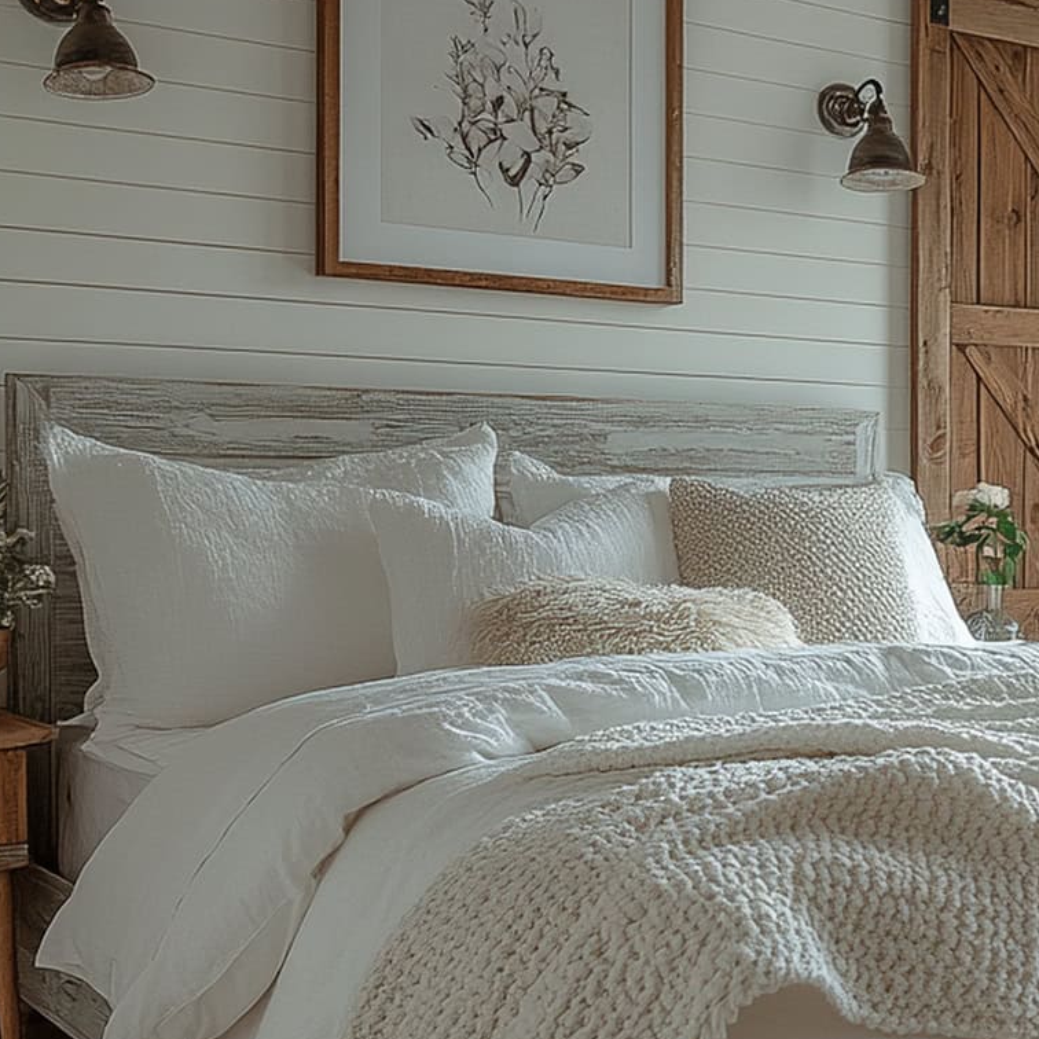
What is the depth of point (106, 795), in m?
2.891
